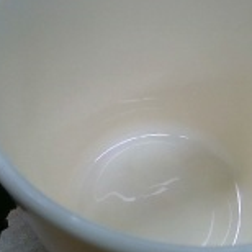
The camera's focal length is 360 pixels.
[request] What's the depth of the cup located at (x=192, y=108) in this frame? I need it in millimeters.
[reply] approximately 132 mm
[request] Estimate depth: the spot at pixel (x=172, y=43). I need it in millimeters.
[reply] approximately 111 mm
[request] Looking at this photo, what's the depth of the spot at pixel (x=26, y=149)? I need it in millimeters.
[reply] approximately 89 mm
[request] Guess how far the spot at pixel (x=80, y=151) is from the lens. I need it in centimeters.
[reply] approximately 12.7 cm
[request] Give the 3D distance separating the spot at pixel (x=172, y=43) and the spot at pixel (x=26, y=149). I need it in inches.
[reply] approximately 2.2 in
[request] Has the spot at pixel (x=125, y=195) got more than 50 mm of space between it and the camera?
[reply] yes
